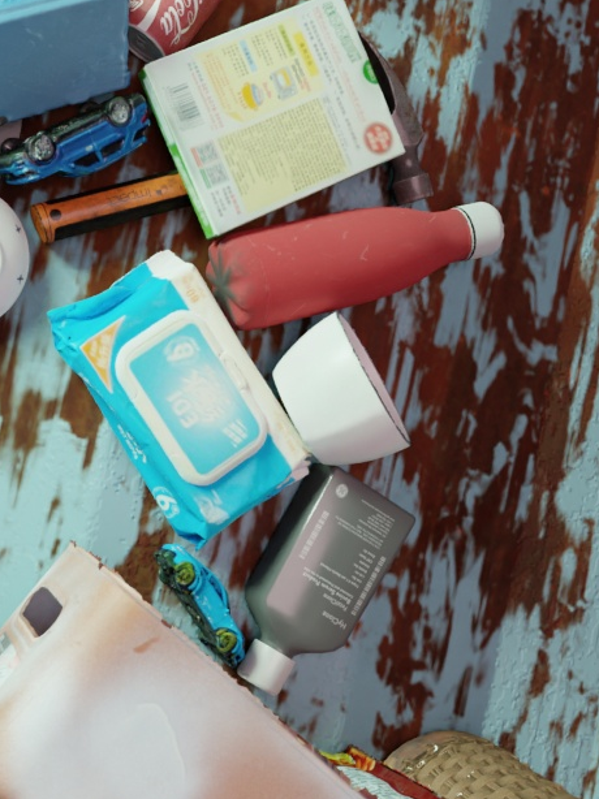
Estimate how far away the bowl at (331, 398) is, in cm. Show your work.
Opposite edges: (309, 328), (380, 458)
Actual size across the line of sight ≈ 11.1 cm
Apparent size = √((380 − 309)² + (458 − 328)²) = 148 px
Focal length ≈ 1190 px
Depth = focal length × actual size / apparent size = 1190 × 11.1 / 148 = 89.2 cm
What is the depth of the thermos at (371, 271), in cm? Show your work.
Opposite edges: (213, 290), (501, 218)
Actual size across the line of sight ≈ 22.8 cm
Apparent size = √((501 − 213)² + (290 − 218)²) = 297 px
Depth = focal length × actual size / apparent size = 1190 × 22.8 / 297 = 91.4 cm
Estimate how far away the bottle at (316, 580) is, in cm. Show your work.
Opposite edges: (368, 486), (254, 688)
Actual size across the line of sight ≈ 17.9 cm
Apparent size = √((368 − 254)² + (688 − 486)²) = 232 px
Depth = focal length × actual size / apparent size = 1190 × 17.9 / 232 = 91.8 cm
